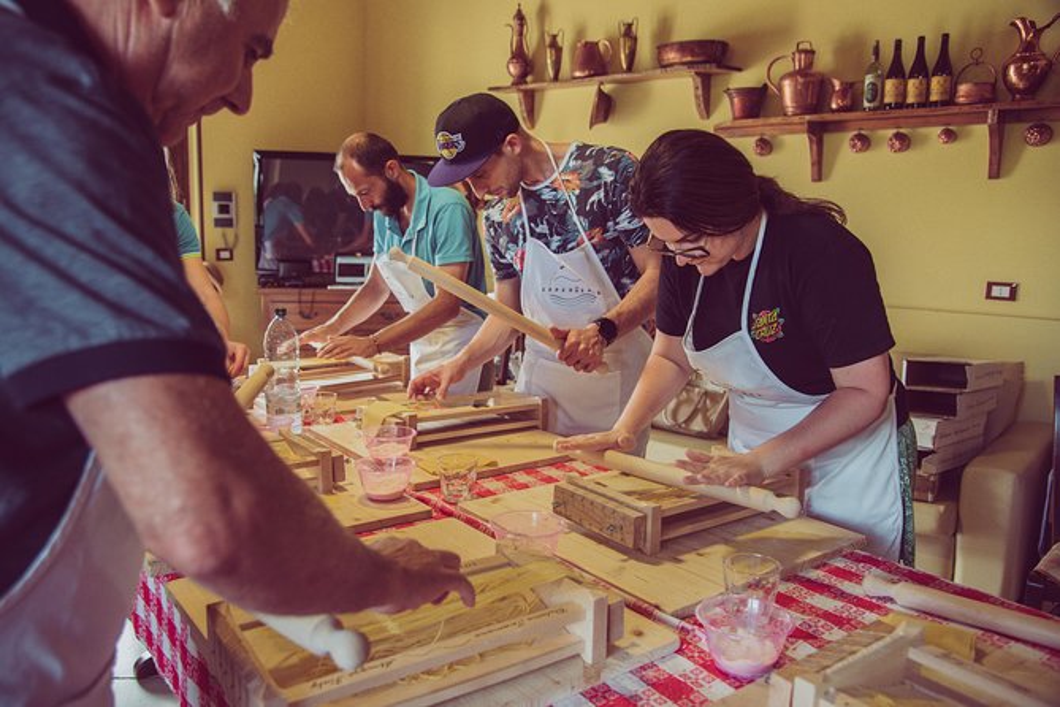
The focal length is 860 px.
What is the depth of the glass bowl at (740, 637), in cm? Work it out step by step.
Endpoints: (697, 620), (795, 620)
Actual size ≈ 15.2 cm
Size in pixels = 795 - 697 = 98 px
Depth = focal length * actual size / size in pixels = 860 * 15.2 / 98 = 133.4 cm
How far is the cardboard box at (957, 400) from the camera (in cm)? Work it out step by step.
Endpoints: (907, 404), (996, 402)
Actual size ≈ 38.0 cm
Size in pixels = sqrt((996 - 907)^2 + (404 - 402)^2) = 89 px
Depth = focal length * actual size / size in pixels = 860 * 38.0 / 89 = 367.2 cm
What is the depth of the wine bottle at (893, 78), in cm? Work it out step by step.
Endpoints: (896, 38), (894, 109)
Actual size ≈ 33.2 cm
Size in pixels = sqrt((896 - 894)^2 + (109 - 38)^2) = 71 px
Depth = focal length * actual size / size in pixels = 860 * 33.2 / 71 = 402.1 cm
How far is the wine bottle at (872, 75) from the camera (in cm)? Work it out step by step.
Endpoints: (875, 40), (871, 110)
Actual size ≈ 33.8 cm
Size in pixels = sqrt((875 - 871)^2 + (110 - 40)^2) = 70 px
Depth = focal length * actual size / size in pixels = 860 * 33.8 / 70 = 415.3 cm
